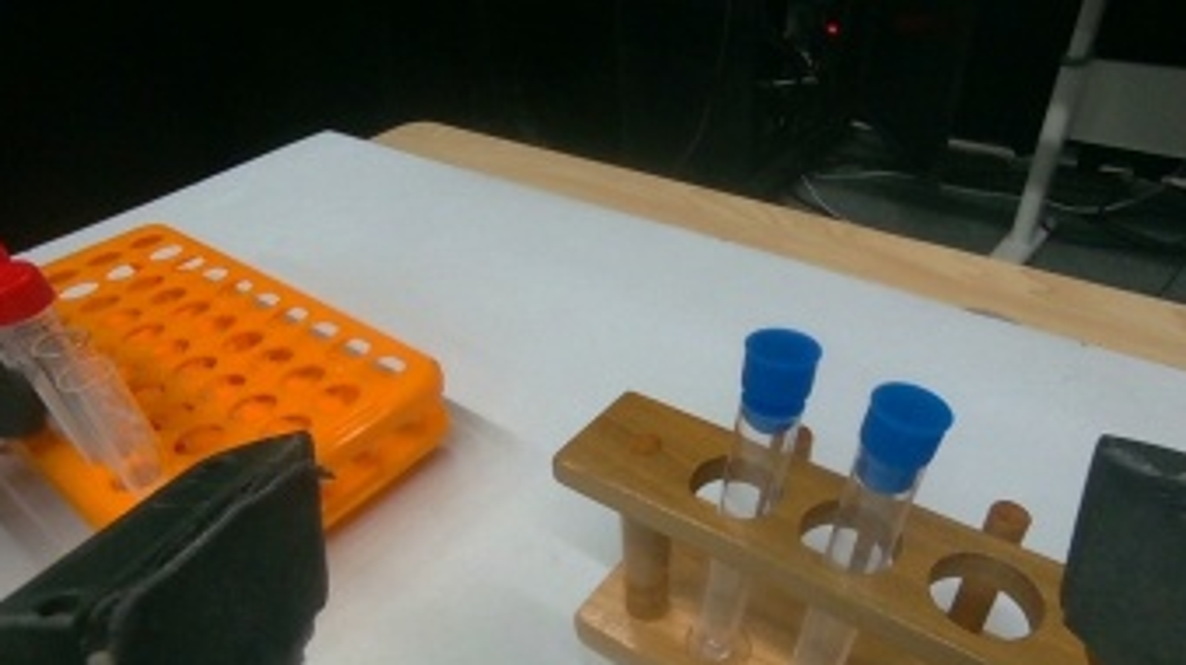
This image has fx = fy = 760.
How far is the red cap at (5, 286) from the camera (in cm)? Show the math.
Real size ≈ 1.8 cm
Edges: (0, 263), (14, 321)
Size in the image = √((14 - 0)² + (321 - 263)²) = 60 px
Distance from the camera = focal length × real size / size in the image = 760 × 1.8 / 60 = 22.8 cm
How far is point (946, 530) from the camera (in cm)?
17.3
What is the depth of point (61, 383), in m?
0.222
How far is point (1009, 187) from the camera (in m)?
1.891
